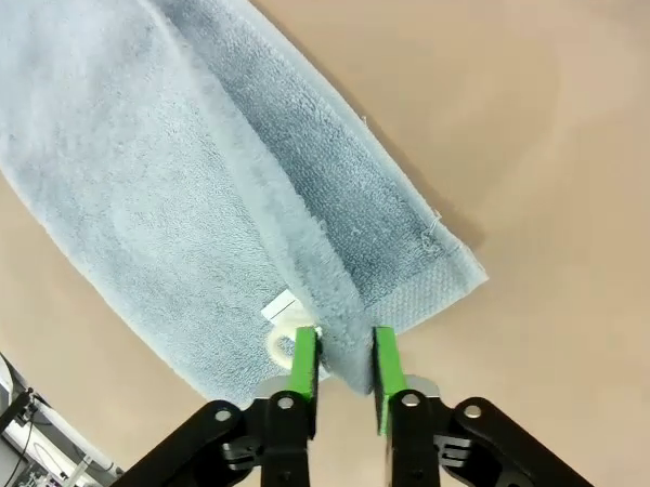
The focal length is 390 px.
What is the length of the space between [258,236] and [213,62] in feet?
0.257

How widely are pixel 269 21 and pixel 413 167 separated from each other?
0.267ft

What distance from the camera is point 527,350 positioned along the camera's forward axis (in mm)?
174

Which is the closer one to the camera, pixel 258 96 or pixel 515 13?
pixel 515 13

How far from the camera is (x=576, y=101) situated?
0.121 meters

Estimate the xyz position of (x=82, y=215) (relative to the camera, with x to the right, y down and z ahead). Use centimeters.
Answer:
(-13.8, -1.6, 19.4)

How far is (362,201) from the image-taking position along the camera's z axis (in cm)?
16.0

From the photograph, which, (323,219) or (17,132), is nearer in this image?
(323,219)

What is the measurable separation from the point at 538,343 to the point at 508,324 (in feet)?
0.073

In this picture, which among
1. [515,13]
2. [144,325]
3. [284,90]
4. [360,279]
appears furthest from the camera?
[144,325]

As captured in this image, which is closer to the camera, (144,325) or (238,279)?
(238,279)

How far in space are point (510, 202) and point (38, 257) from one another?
29.6 centimetres

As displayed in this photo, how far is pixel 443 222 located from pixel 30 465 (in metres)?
1.339

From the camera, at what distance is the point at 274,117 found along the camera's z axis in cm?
15.2

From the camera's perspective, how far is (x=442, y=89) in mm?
134

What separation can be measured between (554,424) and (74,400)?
417 millimetres

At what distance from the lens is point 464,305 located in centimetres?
17.2

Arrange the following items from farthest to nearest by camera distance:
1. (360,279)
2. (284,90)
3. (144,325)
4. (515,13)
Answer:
(144,325) → (360,279) → (284,90) → (515,13)

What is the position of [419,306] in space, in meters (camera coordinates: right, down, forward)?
(0.043, 0.029, 0.172)

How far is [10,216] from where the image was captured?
0.731ft

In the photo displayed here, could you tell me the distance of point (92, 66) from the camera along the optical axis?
158 mm

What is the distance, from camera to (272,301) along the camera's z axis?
0.614 feet

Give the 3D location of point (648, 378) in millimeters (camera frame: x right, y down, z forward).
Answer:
(191, 78, 164)
